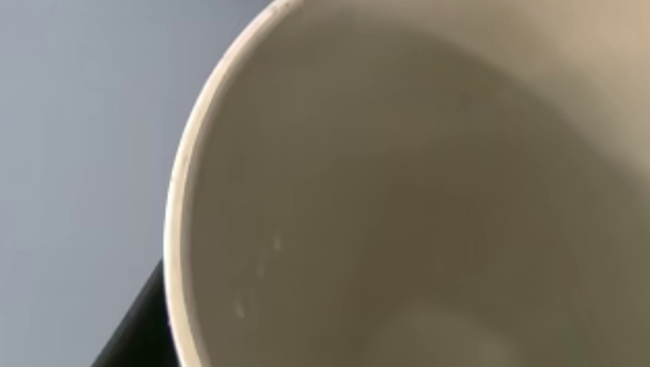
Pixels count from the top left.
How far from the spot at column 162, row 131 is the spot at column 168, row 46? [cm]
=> That's roughly 5.3 centimetres.
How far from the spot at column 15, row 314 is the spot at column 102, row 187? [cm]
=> That's roughly 6.7 centimetres.
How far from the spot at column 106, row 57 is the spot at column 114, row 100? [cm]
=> That's roughly 2.7 centimetres.
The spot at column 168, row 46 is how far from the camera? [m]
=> Around 0.374 metres.
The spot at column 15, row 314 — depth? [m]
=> Roughly 0.300 metres from the viewpoint.
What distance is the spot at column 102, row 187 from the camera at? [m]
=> That's 0.331 metres.
